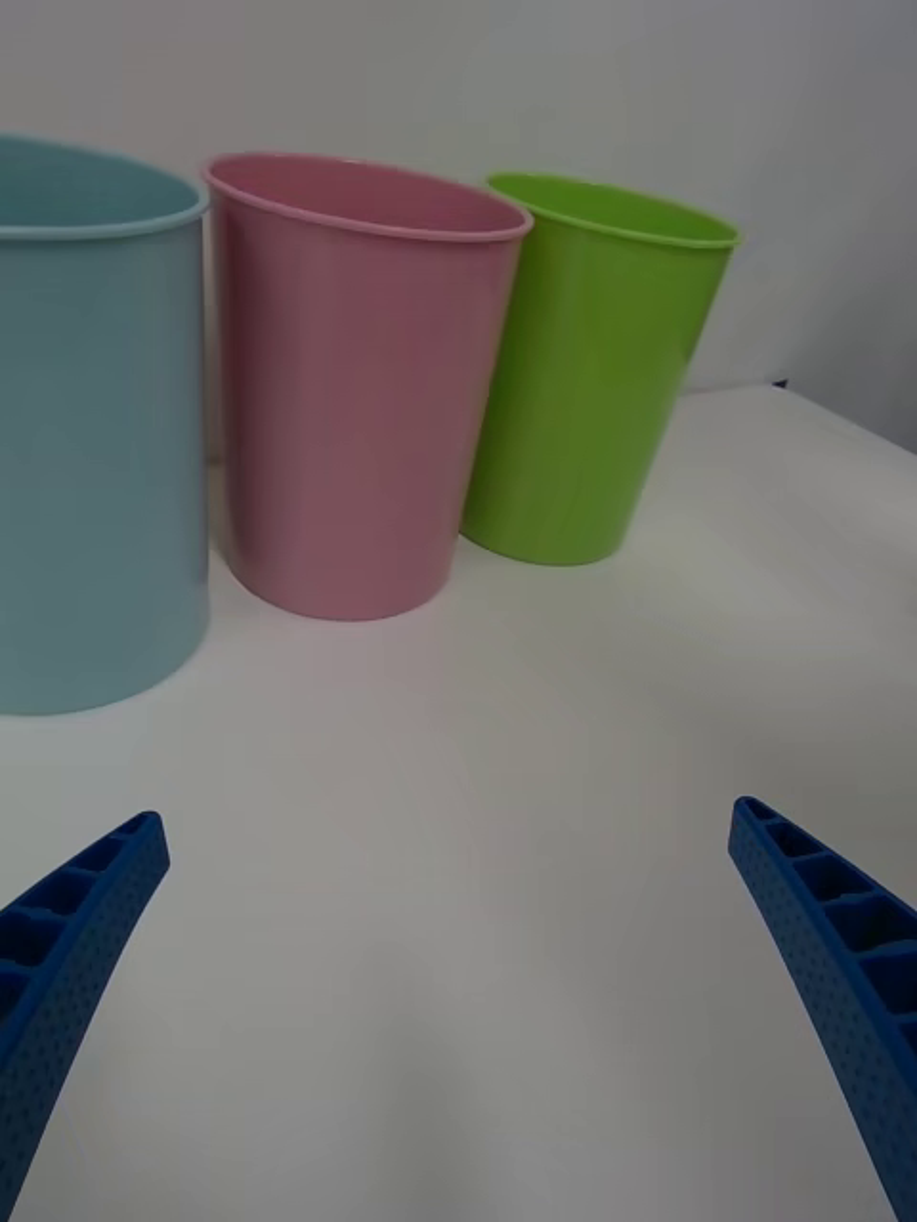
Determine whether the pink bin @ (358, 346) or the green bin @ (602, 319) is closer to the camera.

the pink bin

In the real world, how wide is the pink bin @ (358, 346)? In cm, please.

13.7cm

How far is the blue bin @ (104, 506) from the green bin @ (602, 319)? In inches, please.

11.2in

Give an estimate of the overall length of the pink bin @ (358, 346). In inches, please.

10.3in

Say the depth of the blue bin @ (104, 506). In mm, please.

308mm

